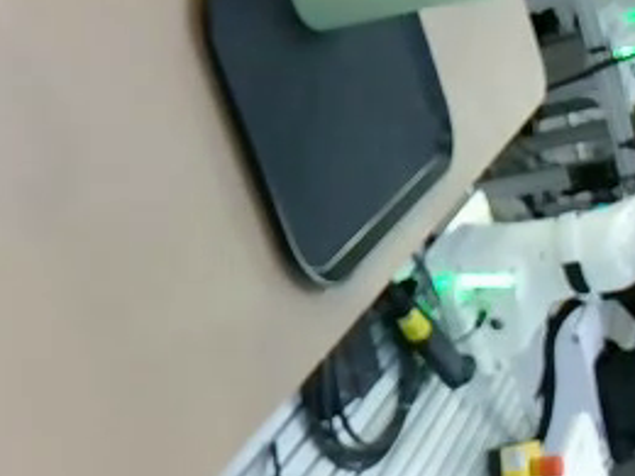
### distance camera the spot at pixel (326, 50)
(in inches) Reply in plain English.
The spot at pixel (326, 50) sits 28.6 inches from the camera.

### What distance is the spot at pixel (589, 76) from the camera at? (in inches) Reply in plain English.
The photo places the spot at pixel (589, 76) at a depth of 96.8 inches.

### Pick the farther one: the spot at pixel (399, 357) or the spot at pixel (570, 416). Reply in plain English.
Of the spot at pixel (399, 357) and the spot at pixel (570, 416), the one sitting further away is the spot at pixel (570, 416).

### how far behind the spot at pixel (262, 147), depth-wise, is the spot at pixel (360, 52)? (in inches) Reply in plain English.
The camera's distance to the spot at pixel (360, 52) is greater than its distance to the spot at pixel (262, 147) by 5.4 inches.

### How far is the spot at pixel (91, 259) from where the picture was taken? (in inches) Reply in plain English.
The spot at pixel (91, 259) lies at roughly 19.2 inches from the camera.

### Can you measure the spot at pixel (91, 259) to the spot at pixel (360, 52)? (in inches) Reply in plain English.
Between the spot at pixel (91, 259) and the spot at pixel (360, 52), the distance is 14.7 inches.

